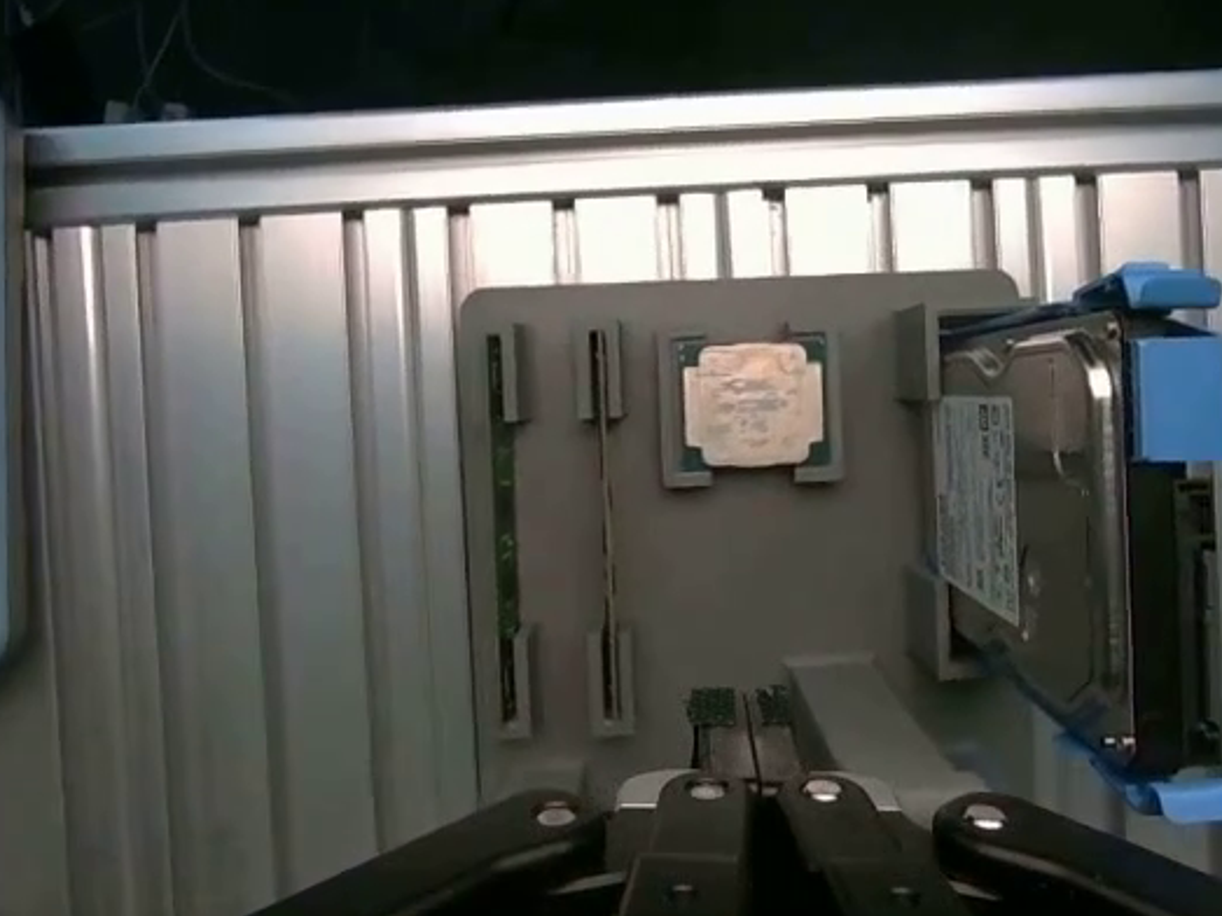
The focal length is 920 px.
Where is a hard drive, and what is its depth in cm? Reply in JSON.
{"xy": [1075, 543], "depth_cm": 21.1}
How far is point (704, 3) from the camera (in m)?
1.152
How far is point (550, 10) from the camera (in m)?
1.155
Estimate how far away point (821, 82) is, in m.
1.158
